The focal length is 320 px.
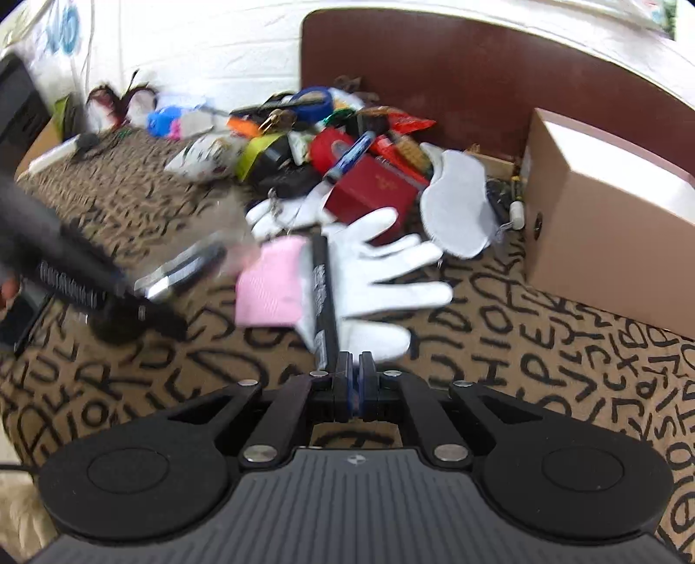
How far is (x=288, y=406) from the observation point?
0.252 feet

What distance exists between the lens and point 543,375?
192mm

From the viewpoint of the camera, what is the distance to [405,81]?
433 mm

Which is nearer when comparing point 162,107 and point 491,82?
point 491,82

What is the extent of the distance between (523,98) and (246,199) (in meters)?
0.408

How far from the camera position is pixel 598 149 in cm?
34.4

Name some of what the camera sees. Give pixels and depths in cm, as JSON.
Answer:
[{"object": "brown headboard", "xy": [456, 65], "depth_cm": 38.5}]

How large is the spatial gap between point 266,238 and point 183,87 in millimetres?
615

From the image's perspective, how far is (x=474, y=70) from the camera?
379 mm

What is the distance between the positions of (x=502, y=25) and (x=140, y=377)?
1.873 ft

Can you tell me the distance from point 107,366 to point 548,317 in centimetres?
34.0

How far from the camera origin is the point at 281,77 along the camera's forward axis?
0.514m

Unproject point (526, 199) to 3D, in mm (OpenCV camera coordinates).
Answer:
(203, -99, 343)

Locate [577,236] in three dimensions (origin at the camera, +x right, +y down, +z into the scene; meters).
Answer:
(0.174, -0.036, 0.212)

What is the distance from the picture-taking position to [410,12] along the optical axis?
0.359 m

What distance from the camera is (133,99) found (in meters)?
0.640

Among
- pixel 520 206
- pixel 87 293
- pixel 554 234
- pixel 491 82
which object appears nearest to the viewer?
pixel 87 293

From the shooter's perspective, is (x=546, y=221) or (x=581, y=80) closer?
(x=546, y=221)
